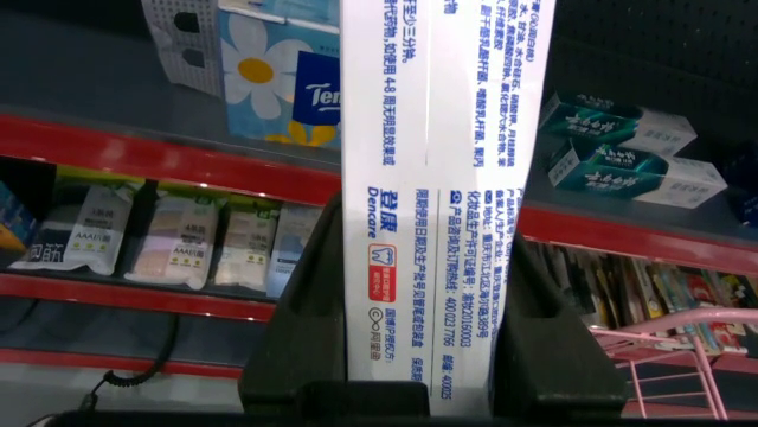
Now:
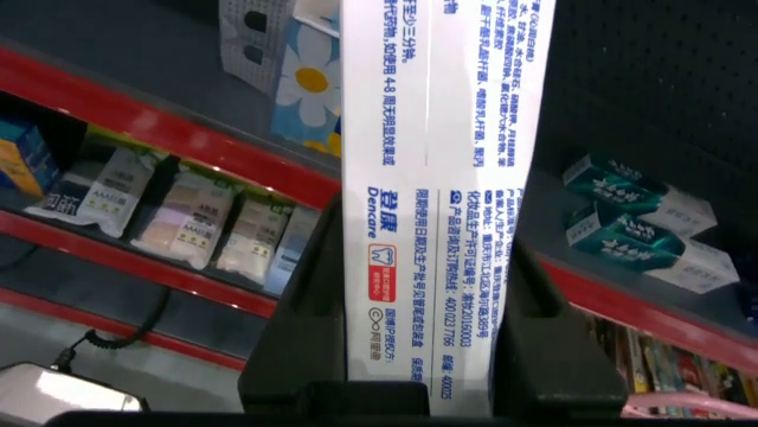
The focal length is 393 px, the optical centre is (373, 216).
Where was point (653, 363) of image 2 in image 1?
[663, 289]
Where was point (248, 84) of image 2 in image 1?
[198, 91]
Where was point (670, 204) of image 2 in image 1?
[647, 126]
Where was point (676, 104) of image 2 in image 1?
[636, 26]
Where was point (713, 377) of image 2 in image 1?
[725, 290]
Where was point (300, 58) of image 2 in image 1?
[237, 50]
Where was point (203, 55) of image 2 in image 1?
[146, 70]
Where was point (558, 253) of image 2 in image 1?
[544, 196]
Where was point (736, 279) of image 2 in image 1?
[724, 186]
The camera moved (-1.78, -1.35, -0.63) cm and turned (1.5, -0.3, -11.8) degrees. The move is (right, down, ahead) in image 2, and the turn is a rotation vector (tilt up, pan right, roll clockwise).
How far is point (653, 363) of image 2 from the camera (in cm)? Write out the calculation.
Same point in image 1: (663, 289)
Lens distortion: small
With the camera's turn undone = (663, 289) rotated by (-1.5, 0.3, 11.8) degrees = (646, 359)
Shift in x = 646 - 653 = -7 px, too small to triangulate
Depth by eye ≈ 95.4 cm
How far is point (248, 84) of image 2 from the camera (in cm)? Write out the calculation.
Same point in image 1: (198, 91)
Lens distortion: small
With the camera's turn undone = (198, 91) rotated by (-1.5, 0.3, 11.8) degrees = (230, 70)
Shift in x = 230 - 248 = -18 px
Pixels from centre = 230 - 373 = -143 px
Depth = (focal length * move right - pixels from centre * move ahead) / shift = (393 * (-1.78) - (-143) * (-0.63)) / (-18) = (-699.54 - 90.09) / (-18) = -789.63 / (-18) = 43.9 cm
